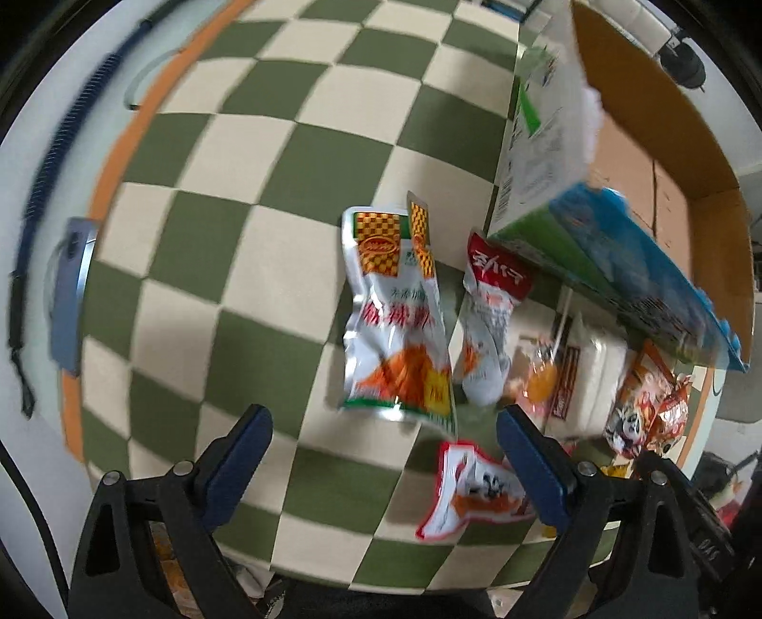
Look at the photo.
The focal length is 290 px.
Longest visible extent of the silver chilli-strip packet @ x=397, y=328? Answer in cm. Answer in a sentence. The real-world length of the silver chilli-strip packet @ x=397, y=328 comes to approximately 13.1 centimeters.
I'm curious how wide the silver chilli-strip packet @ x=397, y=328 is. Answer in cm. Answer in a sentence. The span of the silver chilli-strip packet @ x=397, y=328 from edge to edge is 6.0 centimeters.
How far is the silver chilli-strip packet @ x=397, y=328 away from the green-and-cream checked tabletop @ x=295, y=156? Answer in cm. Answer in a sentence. The segment joining the silver chilli-strip packet @ x=397, y=328 and the green-and-cream checked tabletop @ x=295, y=156 has a length of 14.0 centimeters.
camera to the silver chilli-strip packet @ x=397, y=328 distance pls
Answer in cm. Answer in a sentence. Seen from the camera, the silver chilli-strip packet @ x=397, y=328 lies at a depth of 18.1 centimeters.
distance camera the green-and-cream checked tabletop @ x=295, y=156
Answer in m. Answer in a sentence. The green-and-cream checked tabletop @ x=295, y=156 lies at roughly 0.176 meters from the camera.
